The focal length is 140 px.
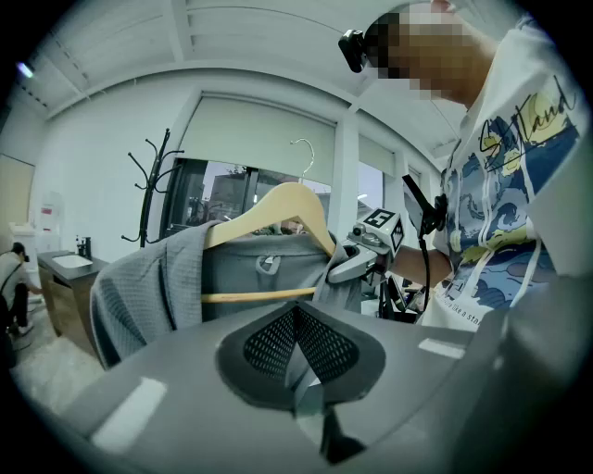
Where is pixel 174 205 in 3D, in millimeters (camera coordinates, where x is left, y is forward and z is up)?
(1100, 1012, 264)

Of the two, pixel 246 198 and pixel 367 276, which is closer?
pixel 367 276

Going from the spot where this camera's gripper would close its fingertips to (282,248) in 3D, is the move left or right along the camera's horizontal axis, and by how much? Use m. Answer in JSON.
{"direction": "left", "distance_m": 0.030}

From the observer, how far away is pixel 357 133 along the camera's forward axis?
125.1 cm

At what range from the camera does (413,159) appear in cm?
162.4

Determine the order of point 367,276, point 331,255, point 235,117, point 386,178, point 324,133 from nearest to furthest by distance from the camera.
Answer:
point 331,255
point 367,276
point 235,117
point 324,133
point 386,178

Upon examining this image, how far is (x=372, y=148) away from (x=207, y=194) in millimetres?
1973

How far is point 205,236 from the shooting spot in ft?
0.425

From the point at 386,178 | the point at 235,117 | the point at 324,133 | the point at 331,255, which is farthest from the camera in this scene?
the point at 386,178

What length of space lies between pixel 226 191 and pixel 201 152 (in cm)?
42.4

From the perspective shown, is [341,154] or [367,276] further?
[341,154]

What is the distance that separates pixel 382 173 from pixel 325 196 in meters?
1.093

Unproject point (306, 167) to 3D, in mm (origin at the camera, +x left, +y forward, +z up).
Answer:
(-89, 1248, 648)

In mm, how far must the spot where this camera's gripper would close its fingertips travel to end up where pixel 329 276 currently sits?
127

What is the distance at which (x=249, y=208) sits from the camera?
115.1 cm

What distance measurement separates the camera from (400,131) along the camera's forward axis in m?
1.304

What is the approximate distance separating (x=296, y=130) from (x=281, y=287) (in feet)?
4.954

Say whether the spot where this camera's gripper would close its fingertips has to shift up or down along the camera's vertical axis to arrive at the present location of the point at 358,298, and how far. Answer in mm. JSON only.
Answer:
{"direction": "down", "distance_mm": 92}

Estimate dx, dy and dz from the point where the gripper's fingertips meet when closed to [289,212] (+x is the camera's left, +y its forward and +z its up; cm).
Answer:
(1.8, 7.0, 8.3)

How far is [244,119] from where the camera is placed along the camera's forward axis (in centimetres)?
106.4

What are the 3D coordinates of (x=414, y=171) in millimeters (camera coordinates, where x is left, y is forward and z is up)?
(-2022, 1863, 1095)

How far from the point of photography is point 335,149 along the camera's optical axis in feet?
4.288

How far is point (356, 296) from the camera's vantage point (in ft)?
0.943

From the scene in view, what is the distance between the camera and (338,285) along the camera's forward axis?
0.829 ft

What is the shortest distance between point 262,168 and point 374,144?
1490 millimetres

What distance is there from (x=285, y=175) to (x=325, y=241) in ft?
3.959

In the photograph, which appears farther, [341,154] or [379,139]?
[379,139]
